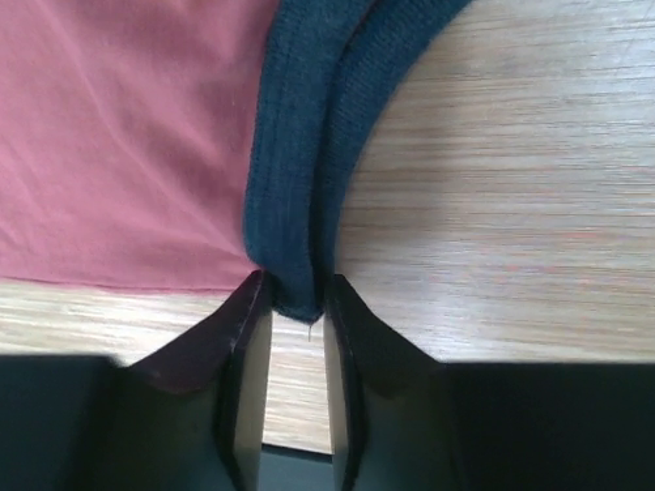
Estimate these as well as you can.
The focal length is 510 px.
the point at (326, 486) or the point at (86, 25) in front: The point at (86, 25)
the point at (102, 89) distance from viewpoint: 5.1 in
depth to the point at (320, 208): 5.3 in
the point at (237, 381) depth value: 3.7 in
camera range gap the point at (436, 346) over the point at (334, 212): 1.0 in
spatial distance the point at (320, 208) to the point at (102, 89): 2.6 in
point-to-point distance the point at (237, 381)–the point at (326, 486): 5.9 in
